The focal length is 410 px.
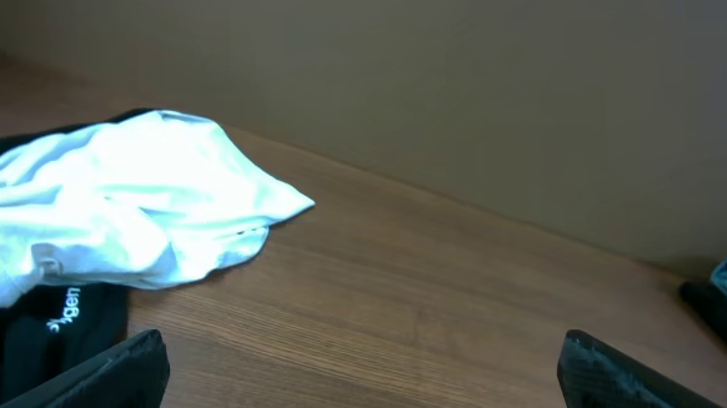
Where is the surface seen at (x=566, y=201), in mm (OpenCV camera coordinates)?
(319, -4, 632)

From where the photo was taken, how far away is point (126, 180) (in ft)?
1.186

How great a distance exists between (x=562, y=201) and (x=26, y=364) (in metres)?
0.652

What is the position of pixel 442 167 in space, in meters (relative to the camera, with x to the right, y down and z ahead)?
(0.121, -0.055, 0.620)

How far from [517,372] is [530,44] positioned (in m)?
0.398

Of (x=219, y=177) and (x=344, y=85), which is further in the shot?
(x=344, y=85)

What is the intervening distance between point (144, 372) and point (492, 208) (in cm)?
61.9

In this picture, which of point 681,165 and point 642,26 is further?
point 681,165

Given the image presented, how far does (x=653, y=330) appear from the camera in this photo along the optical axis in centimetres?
50.1

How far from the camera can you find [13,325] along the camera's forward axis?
0.230m

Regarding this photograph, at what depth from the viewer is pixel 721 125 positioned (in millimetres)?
550

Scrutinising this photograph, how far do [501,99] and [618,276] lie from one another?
324mm

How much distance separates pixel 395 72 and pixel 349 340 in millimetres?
370

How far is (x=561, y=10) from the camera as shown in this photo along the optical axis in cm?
49.4

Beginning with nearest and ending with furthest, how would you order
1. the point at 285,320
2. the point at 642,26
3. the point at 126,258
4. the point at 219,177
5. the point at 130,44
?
the point at 126,258
the point at 285,320
the point at 219,177
the point at 642,26
the point at 130,44

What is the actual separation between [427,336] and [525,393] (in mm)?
93

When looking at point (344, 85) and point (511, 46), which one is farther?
point (344, 85)

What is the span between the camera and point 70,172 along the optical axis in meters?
0.359

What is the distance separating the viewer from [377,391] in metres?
0.296

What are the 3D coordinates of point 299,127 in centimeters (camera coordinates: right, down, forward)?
(-9.6, -11.3, 60.6)

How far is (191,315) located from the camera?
301 millimetres

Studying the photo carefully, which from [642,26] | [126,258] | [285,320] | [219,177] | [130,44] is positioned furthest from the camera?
[130,44]

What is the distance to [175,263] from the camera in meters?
0.320
